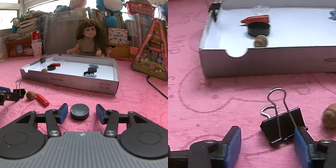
What's nearer the camera in this picture, the black binder clip at (281, 126) or the spot at pixel (230, 24)? -> The black binder clip at (281, 126).
Please tell me whether the brown nut at (333, 115) or the spot at pixel (315, 2) is farther from the camera. -> The spot at pixel (315, 2).
How far does the black binder clip at (281, 126) sit from the brown nut at (333, 115)? Say it as you would aloud. -> Four centimetres.
What's the camera depth reading for the spot at pixel (324, 58)? Say it as you would aloud. -> Twenty-three centimetres.
